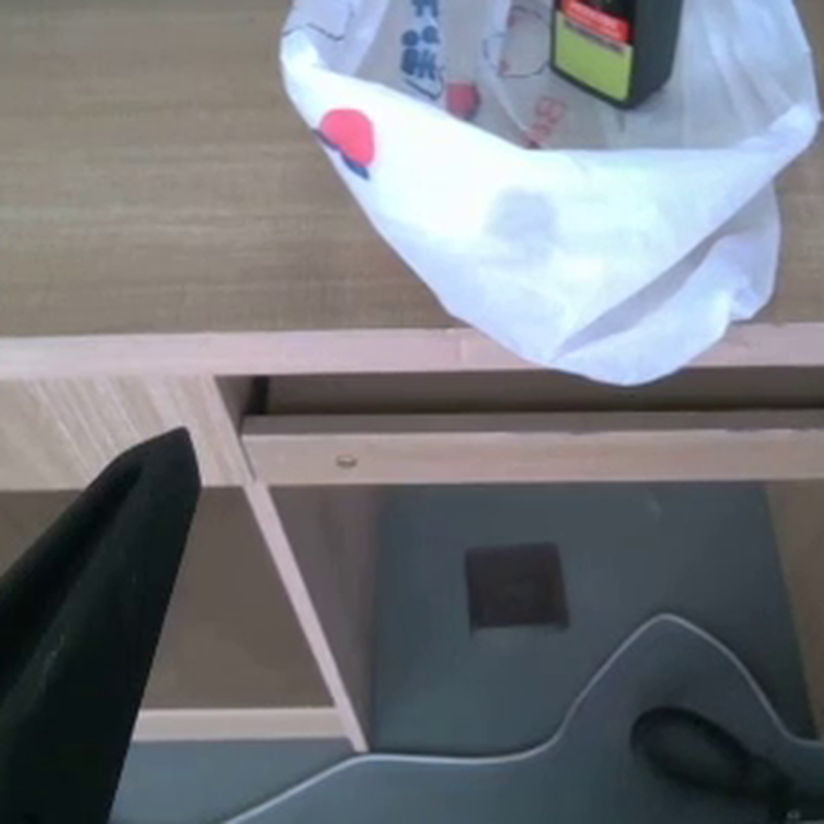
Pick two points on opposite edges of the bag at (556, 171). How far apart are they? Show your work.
Actual span ≈ 19.4 cm
Opposite edges: (341, 171), (779, 171)
Apparent span = 779 − 341 = 438 px
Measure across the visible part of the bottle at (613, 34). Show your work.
Actual span ≈ 6.3 cm
Opposite edges: (554, 34), (675, 34)
Apparent span = 675 − 554 = 121 px
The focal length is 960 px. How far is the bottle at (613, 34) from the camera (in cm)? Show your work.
Distance = focal length × actual span / apparent span = 960 × 6.3 / 121 = 50.0 cm
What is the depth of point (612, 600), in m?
1.13
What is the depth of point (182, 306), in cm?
43.5
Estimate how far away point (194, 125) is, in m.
0.51
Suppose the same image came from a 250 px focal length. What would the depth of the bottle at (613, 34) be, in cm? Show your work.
Distance = focal length × actual span / apparent span = 250 × 6.3 / 121 = 13.0 cm
